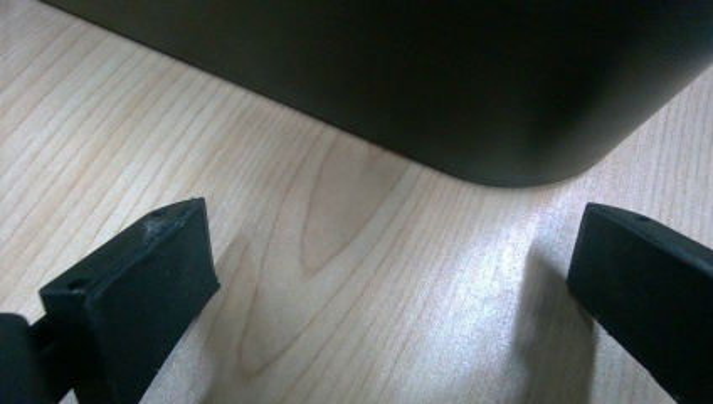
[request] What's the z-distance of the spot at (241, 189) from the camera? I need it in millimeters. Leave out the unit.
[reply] 106
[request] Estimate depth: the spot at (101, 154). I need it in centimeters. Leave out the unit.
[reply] 11.1
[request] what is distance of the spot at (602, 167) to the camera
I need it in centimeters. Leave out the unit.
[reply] 10.9
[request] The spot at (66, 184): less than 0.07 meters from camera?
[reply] Nope.
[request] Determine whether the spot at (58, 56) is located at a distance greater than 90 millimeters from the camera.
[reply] Yep.
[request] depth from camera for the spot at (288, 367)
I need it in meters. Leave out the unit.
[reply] 0.086
